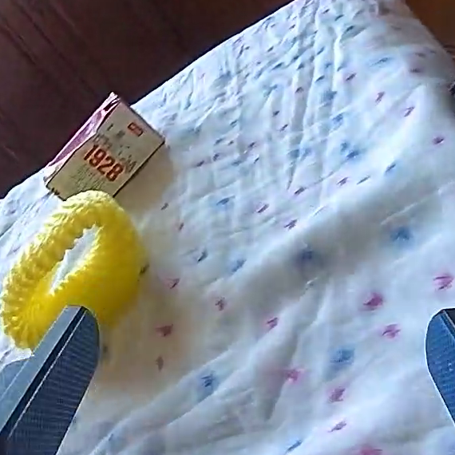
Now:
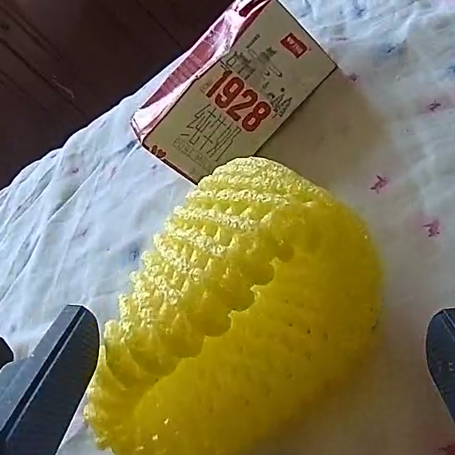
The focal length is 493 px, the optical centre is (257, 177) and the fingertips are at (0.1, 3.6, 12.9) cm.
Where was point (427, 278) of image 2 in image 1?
[171, 250]
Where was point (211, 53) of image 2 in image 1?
[87, 134]
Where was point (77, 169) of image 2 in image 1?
[13, 211]
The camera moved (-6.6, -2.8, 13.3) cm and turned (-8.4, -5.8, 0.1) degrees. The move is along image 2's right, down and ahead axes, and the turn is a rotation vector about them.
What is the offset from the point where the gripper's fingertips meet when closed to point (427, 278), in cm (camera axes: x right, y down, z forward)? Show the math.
Match in image 1: (171, 250)
Lens distortion: significant, but it mostly cancels in the depth
With the camera's turn undone = (171, 250) rotated by (8.4, 5.8, -0.1) degrees = (222, 177)
Parallax in x = 222 - 427 = -205 px
Pixels from centre = 222 - 257 = -35 px
Depth = (focal length * move right - pixels from centre * move ahead) / parallax = (493 * (-6.6) - (-35) * 13.3) / (-205) = (-3253.8 - (-465.5)) / (-205) = -2788.3 / (-205) = 13.6 cm
Right of the camera ≈ 5.0 cm
Down from the camera ≈ 3.0 cm
From the fingertips = (right, down, depth) - fingertips = (5.0, 3.0, 13.6) - (0.1, 3.6, 12.9) = (4.9, -0.6, 0.7) cm
Between the fingers? maybe
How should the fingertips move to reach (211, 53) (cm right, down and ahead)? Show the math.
Match in image 1: (87, 134)
Lens distortion: too large to triangulate
Depth by eye ≈ 20.6 cm
Right of the camera = (x - centre x) * depth / focal length = (211 - 257) * 20.6 / 493 = -1.9 cm
Down from the camera = (y - centre y) * depth / focal length = (53 - 177) * 20.6 / 493 = -5.2 cm
From the fingertips = (right, down, depth) - fingertips = (-1.9, -5.2, 20.6) - (0.1, 3.6, 12.9) = (-2.0, -8.8, 7.7) cm
Between the fingers? no
